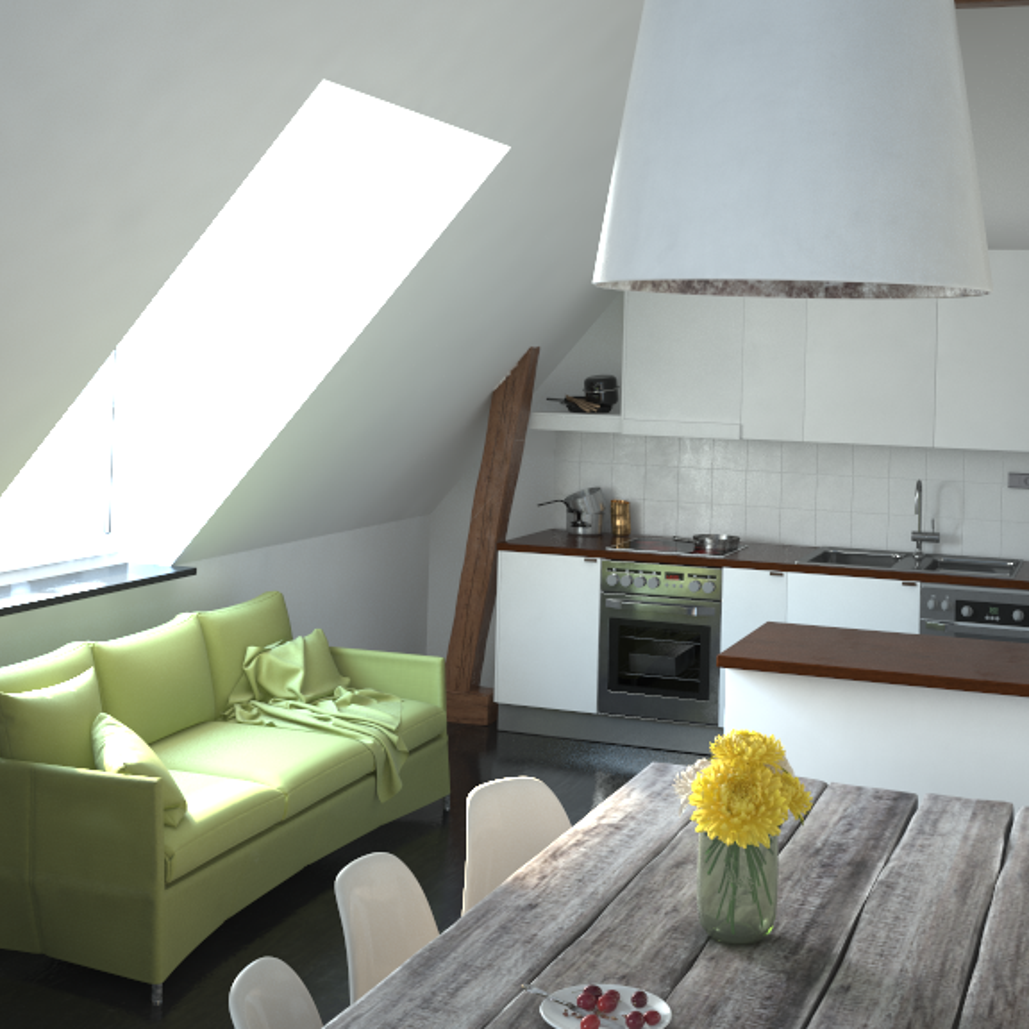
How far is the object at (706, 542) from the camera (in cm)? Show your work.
Opposite edges: (672, 541), (740, 543)
Actual size ≈ 33.0 cm
Size in the image = √((740 − 672)² + (543 − 541)²) = 68 px
Focal length ≈ 1580 px
Distance = focal length × actual size ÷ size in the image = 1580 × 33.0 ÷ 68 = 766.8 cm
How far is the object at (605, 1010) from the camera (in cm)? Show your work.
Opposite edges: (563, 1012), (630, 1004)
Actual size ≈ 10.6 cm
Size in the image = √((630 − 563)² + (1012 − 1004)²) = 67 px
Distance = focal length × actual size ÷ size in the image = 1580 × 10.6 ÷ 67 = 250.0 cm
